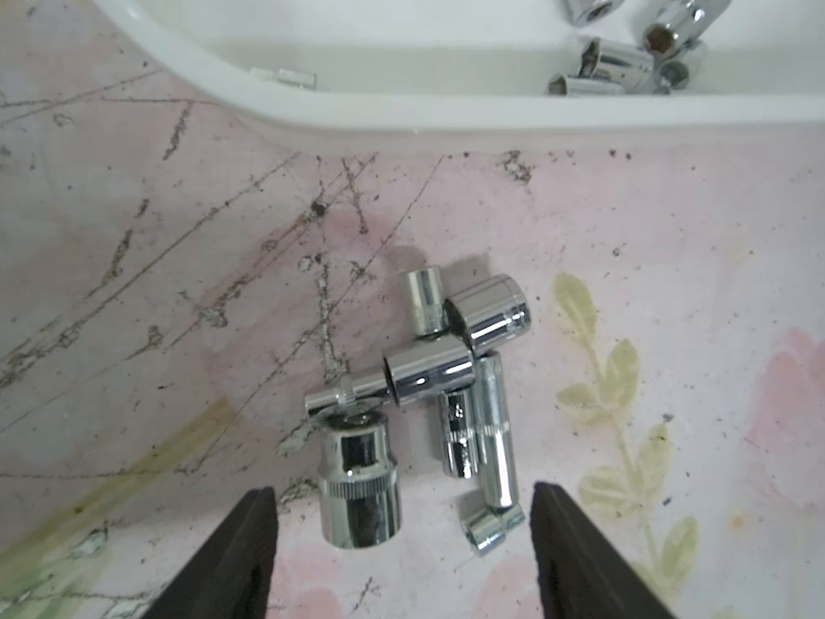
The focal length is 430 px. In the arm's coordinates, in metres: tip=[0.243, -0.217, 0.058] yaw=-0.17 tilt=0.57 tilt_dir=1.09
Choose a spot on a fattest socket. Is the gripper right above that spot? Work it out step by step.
Fattest socket: pixel (359, 479)
Where the gripper would land: (388, 468)
Error right in the image ≈ -0.009 m
Error up in the image ≈ -0.002 m
Image right, in the arm's axes = (cos(yaw), sin(yaw)) = (cos(-0.17), sin(-0.17)) = (0.986, -0.169)
Image up, in the arm's axes = (-sin(yaw), cos(yaw)) = (0.169, 0.986)
Move = error right × image right + error up × image up = -0.009 × (0.986, -0.169) + (-0.002) × (0.169, 0.986) = (-0.009, 0.000) m
New position = tip + move = (0.243, -0.217) + (-0.009, 0.000) = (0.234, -0.217) m
Distance to move = √((-0.009)² + 0.000²) = 0.009 m
Lined up (within 0.02 m)? 0.009 < 0.02, so yes
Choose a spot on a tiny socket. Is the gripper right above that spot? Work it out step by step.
Tiny socket: pixel (487, 533)
Where the gripper would land: (388, 468)
Error right in the image ≈ 0.033 m
Error up in the image ≈ -0.025 m
Image right, in the arm's axes = (cos(yaw), sin(yaw)) = (cos(-0.17), sin(-0.17)) = (0.986, -0.169)
Image up, in the arm's axes = (-sin(yaw), cos(yaw)) = (0.169, 0.986)
Move = error right × image right + error up × image up = 0.033 × (0.986, -0.169) + (-0.025) × (0.169, 0.986) = (0.028, -0.030) m
New position = tip + move = (0.243, -0.217) + (0.028, -0.030) = (0.271, -0.247) m
Distance to move = √(0.028² + (-0.030)²) = 0.041 m
Lined up (within 0.02 m)? 0.041 ≥ 0.02, so no
